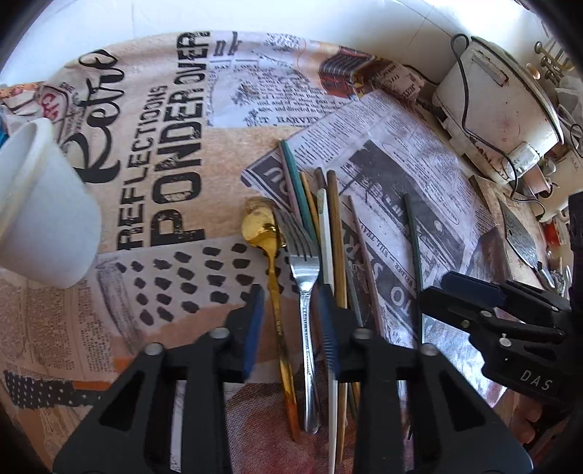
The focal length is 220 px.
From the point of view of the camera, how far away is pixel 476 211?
9.45 inches

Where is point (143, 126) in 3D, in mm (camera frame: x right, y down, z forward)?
(-147, -107, 167)

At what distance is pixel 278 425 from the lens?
106mm

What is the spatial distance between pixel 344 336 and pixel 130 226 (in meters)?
0.154

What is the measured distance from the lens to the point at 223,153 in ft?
0.571

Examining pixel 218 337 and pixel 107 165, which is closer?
pixel 218 337

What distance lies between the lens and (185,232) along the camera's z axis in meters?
0.142

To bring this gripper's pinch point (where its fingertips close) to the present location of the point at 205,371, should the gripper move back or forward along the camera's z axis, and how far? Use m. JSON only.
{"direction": "back", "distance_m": 0.073}

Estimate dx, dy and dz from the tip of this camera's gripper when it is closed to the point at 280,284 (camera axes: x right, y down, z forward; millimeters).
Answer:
(-7, -2, 14)

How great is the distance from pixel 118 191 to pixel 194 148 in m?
0.075

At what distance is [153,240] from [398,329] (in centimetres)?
19.3

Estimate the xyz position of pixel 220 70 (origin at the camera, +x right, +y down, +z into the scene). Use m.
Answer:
(-0.095, -0.218, 0.227)

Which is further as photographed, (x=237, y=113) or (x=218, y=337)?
(x=237, y=113)

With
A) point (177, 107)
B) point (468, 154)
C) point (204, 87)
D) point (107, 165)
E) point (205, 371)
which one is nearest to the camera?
point (205, 371)

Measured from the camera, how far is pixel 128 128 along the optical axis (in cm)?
16.2

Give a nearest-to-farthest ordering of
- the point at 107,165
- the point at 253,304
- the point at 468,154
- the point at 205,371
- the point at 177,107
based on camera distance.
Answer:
the point at 205,371 < the point at 253,304 < the point at 107,165 < the point at 177,107 < the point at 468,154

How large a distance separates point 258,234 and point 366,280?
0.281 feet

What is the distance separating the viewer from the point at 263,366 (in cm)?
12.1

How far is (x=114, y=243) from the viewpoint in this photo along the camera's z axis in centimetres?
12.4

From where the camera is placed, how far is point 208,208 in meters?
0.153

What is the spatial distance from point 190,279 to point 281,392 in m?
0.093

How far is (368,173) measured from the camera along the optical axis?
0.663 ft

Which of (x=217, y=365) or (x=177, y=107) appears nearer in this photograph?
(x=217, y=365)

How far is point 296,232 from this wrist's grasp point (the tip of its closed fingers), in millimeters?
41

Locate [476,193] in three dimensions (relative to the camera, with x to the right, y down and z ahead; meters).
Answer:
(0.281, -0.063, 0.251)

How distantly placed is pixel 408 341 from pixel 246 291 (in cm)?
13.2

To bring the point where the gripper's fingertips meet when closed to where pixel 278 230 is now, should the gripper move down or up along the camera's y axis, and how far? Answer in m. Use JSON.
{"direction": "up", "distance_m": 0.038}
